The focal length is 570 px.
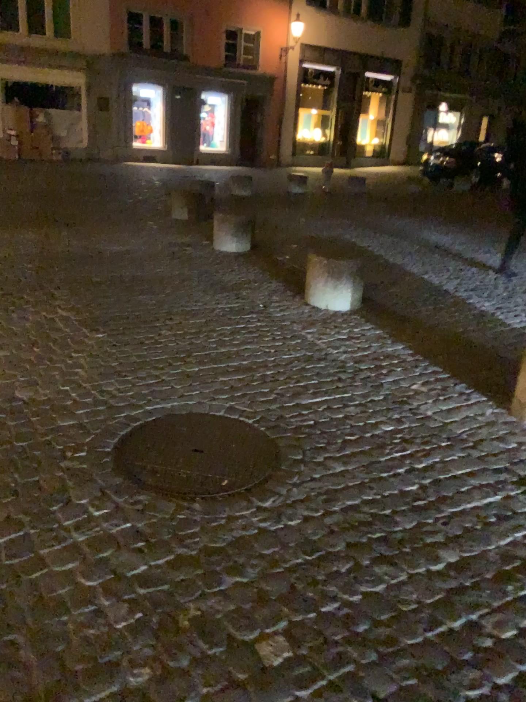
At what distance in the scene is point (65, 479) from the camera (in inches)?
90.4

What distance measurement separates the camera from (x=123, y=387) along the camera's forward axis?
3115mm

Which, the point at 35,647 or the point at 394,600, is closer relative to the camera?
the point at 35,647

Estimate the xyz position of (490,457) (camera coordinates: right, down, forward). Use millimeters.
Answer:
(1077, 540, 2707)

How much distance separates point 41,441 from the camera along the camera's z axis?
2547 millimetres

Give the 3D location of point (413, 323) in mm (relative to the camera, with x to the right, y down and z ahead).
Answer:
(1183, -154, 4480)

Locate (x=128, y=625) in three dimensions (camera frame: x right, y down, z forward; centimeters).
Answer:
(-38, 81, 165)

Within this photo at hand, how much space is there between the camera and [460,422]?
303 centimetres

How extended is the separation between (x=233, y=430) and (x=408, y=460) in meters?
0.82

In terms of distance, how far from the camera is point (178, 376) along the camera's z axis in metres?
3.31

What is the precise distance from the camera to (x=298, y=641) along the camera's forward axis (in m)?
1.63

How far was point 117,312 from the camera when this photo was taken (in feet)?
14.0

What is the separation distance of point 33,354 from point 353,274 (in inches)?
104

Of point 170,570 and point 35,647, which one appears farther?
point 170,570

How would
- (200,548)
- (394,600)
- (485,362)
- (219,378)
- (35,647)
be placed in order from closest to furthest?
(35,647) < (394,600) < (200,548) < (219,378) < (485,362)

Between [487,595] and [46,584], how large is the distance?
1.41 meters

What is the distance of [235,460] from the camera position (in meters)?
2.50

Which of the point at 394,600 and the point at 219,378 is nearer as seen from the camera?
the point at 394,600

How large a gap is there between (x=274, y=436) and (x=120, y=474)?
2.45 ft

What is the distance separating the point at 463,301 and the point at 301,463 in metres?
3.03

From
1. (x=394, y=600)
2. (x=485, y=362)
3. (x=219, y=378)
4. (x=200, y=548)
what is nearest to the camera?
(x=394, y=600)

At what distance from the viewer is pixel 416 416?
10.0 ft

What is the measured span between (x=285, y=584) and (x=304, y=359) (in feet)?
6.50
